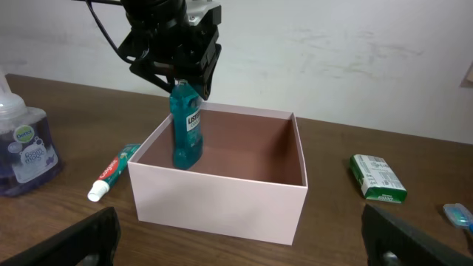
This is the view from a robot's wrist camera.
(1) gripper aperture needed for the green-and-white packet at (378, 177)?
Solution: 0.091 m wide.
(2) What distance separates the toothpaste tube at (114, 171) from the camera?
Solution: Roughly 0.357 m from the viewpoint.
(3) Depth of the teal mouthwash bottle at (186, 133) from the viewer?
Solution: About 0.357 m from the camera.
